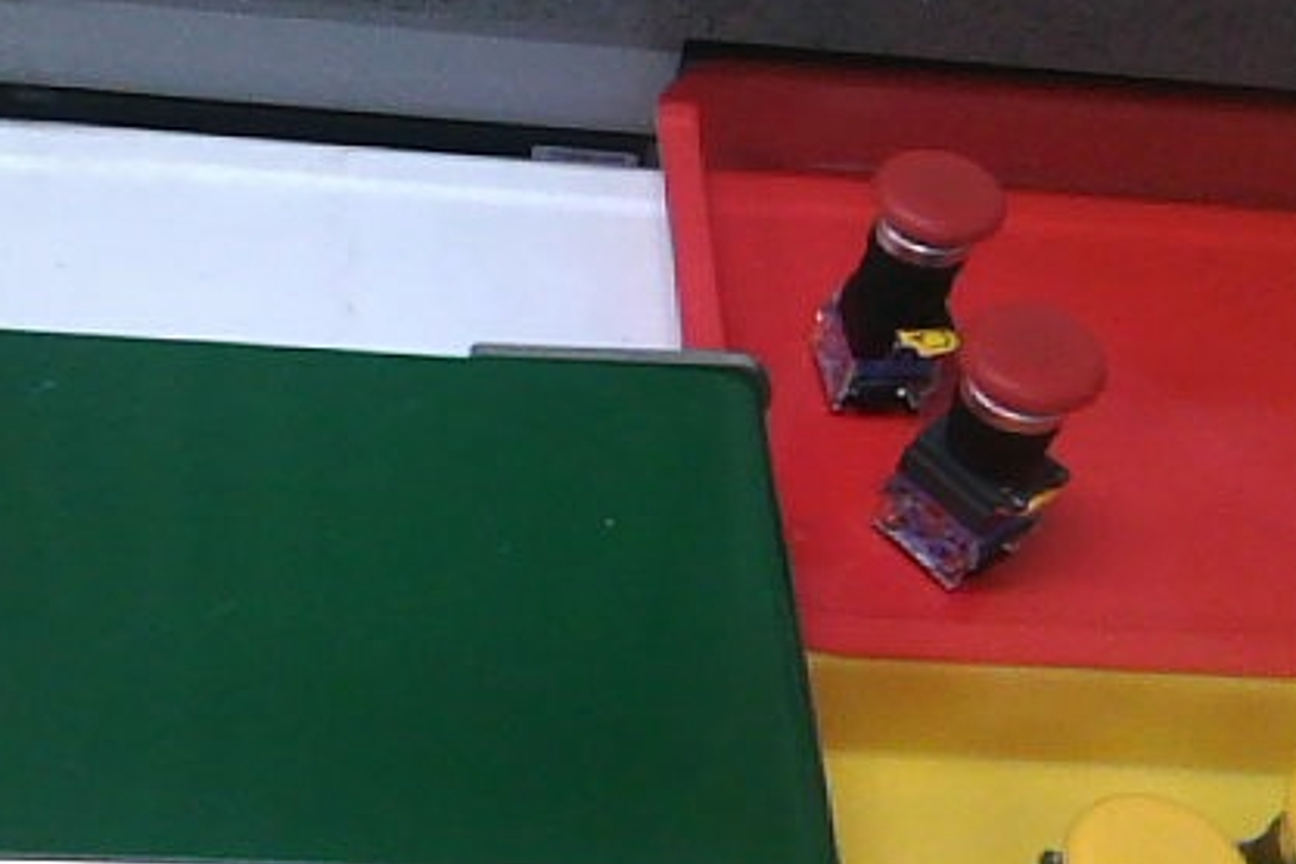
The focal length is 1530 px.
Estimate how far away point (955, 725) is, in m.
0.409
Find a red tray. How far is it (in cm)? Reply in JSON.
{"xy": [1244, 526], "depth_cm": 46.8}
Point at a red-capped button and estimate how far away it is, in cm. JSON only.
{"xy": [940, 200], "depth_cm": 43.2}
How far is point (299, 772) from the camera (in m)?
0.321
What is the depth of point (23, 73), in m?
0.540
